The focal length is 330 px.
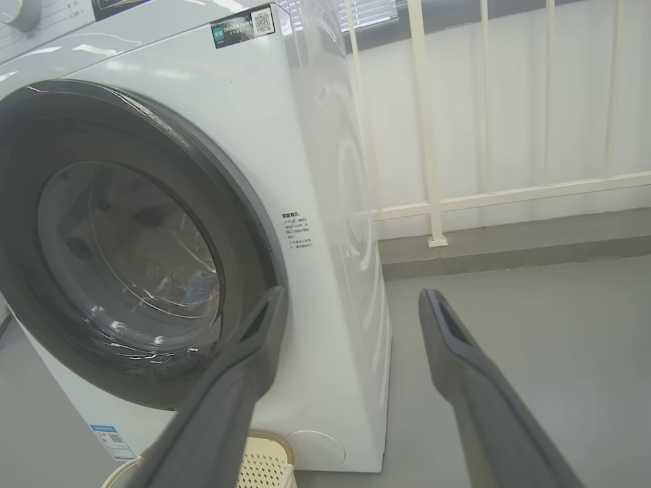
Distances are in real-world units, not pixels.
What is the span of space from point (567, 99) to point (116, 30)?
4.301 feet

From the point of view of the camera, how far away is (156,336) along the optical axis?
56.2cm

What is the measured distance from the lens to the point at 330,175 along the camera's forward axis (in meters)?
0.460

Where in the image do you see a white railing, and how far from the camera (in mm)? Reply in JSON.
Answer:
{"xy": [551, 188], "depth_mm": 1170}

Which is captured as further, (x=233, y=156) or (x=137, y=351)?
(x=137, y=351)

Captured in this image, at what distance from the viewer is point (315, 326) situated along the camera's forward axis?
0.457 m

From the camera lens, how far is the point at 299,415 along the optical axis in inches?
20.83

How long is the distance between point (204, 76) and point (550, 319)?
0.979 meters

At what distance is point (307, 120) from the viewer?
389mm

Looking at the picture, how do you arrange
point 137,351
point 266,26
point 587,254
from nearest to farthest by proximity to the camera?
point 266,26 < point 137,351 < point 587,254

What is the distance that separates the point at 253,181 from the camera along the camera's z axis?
0.403 metres

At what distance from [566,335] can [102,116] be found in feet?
3.343

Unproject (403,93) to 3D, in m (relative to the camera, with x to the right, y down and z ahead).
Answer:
(0.284, -0.547, 1.238)

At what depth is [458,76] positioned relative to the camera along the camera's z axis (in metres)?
1.186

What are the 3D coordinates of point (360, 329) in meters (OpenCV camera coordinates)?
(0.054, 0.134, 0.510)

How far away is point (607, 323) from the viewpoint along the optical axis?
795 mm

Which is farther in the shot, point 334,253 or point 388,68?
point 388,68

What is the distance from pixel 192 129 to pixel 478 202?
3.717 ft
